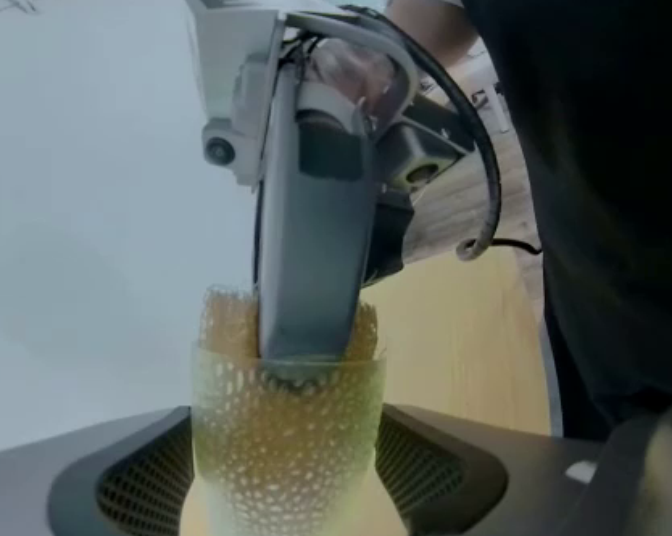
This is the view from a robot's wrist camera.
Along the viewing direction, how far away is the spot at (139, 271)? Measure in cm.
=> 42.2 centimetres
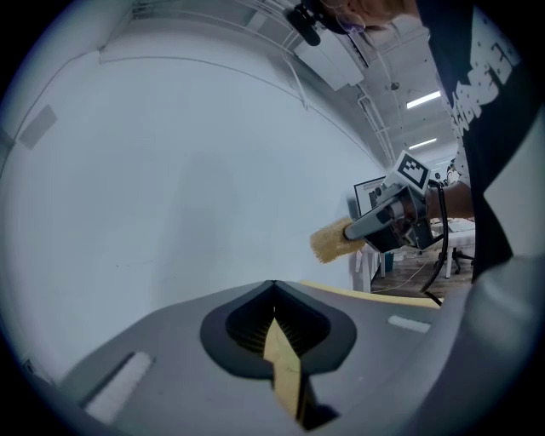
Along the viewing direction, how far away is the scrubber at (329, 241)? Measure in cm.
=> 20.1 centimetres
